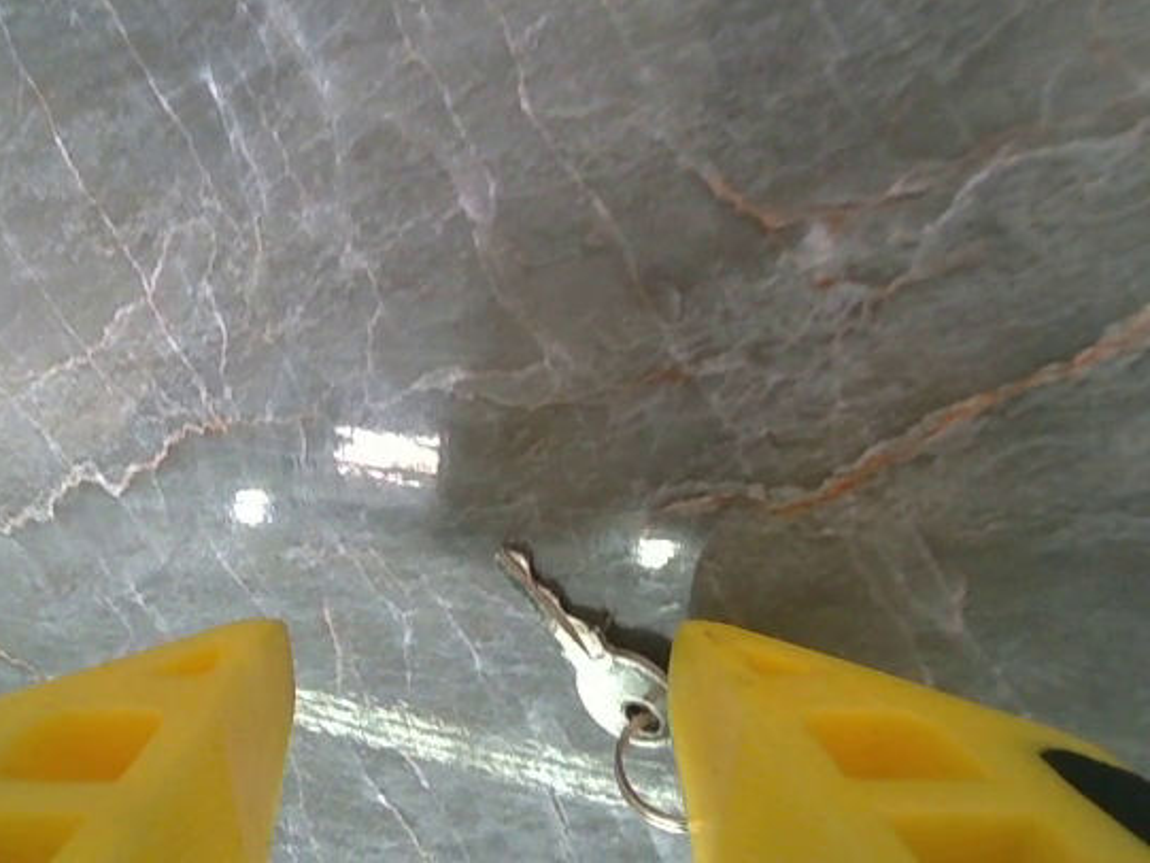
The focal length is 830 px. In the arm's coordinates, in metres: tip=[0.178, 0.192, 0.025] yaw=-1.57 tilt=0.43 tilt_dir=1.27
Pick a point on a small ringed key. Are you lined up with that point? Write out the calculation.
Small ringed key: at (594, 662)
Spot straight below the gripper: (521, 598)
Gap right in the image ≈ 0.010 m
Gap up in the image ≈ -0.006 m
Image right, in the arm's axes = (cos(yaw), sin(yaw)) = (cos(-1.57), sin(-1.57)) = (0.001, -1.000)
Image up, in the arm's axes = (-sin(yaw), cos(yaw)) = (1.000, 0.001)
Move = gap right × image right + gap up × image up = 0.010 × (0.001, -1.000) + (-0.006) × (1.000, 0.001) = (-0.006, -0.010) m
Goal = tip + move = (0.178, 0.192) + (-0.006, -0.010) = (0.172, 0.182) m
Length of the move = √((-0.006)² + (-0.010)²) = 0.012 m
Lined up (within 0.02 m)? 0.012 < 0.02, so yes
